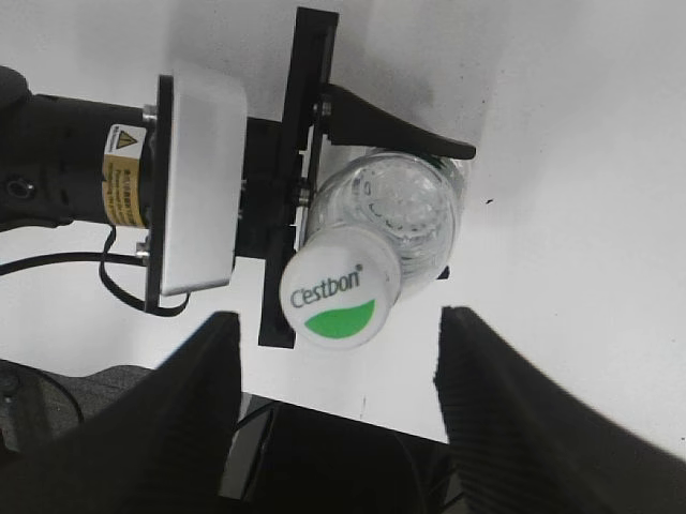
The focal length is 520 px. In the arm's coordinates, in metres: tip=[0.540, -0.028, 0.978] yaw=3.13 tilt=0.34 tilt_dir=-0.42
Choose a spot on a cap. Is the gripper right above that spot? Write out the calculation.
Cap: at (334, 296)
Spot straight below the gripper: (364, 309)
Offset right in the image ≈ -0.008 m
Offset up in the image ≈ 0.003 m
Image right, in the arm's axes = (cos(yaw), sin(yaw)) = (cos(3.13), sin(3.13)) = (-1.000, 0.012)
Image up, in the arm's axes = (-sin(yaw), cos(yaw)) = (-0.012, -1.000)
Move = offset right × image right + offset up × image up = -0.008 × (-1.000, 0.012) + 0.003 × (-0.012, -1.000) = (0.008, -0.003) m
New position = tip + move = (0.540, -0.028) + (0.008, -0.003) = (0.548, -0.031) m
Distance to move = √(0.008² + (-0.003)²) = 0.009 m
Lined up (within 0.02 m)? 0.009 < 0.02, so yes
